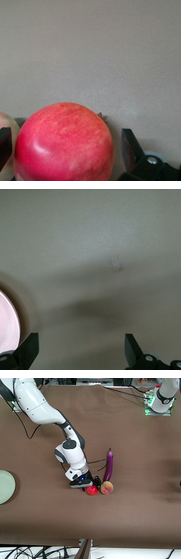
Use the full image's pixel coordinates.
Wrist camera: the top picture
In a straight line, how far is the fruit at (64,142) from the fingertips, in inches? 1.5 inches
